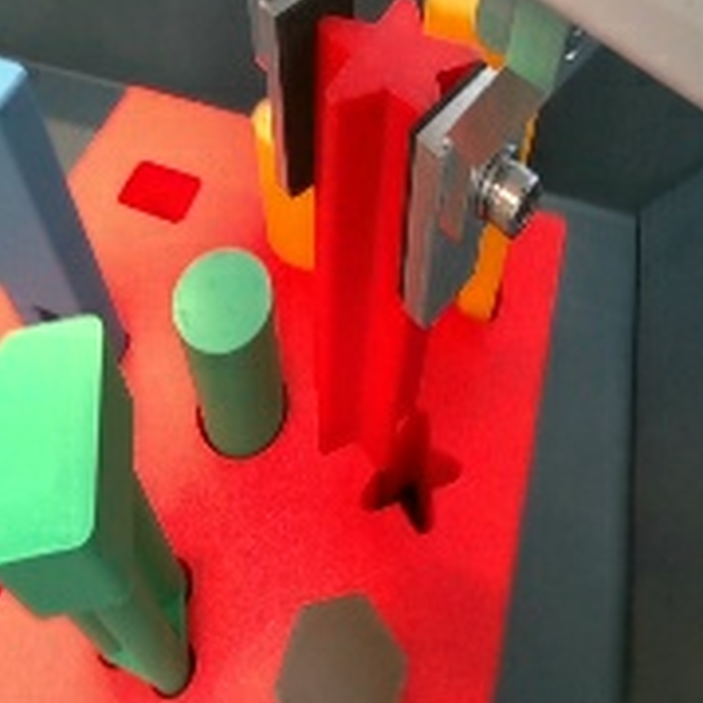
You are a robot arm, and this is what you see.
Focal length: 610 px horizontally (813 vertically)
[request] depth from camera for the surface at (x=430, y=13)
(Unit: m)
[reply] It's 0.187 meters away.
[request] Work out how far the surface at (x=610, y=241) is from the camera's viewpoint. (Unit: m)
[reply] Depth: 0.342 meters.
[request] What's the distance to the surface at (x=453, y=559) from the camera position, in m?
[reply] It's 0.214 meters away.
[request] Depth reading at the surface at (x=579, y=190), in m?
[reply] 0.352 meters.
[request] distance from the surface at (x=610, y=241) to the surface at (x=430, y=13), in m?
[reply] About 0.199 meters, straight-line.
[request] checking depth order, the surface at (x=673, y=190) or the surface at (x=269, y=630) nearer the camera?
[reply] Going with the surface at (x=269, y=630).
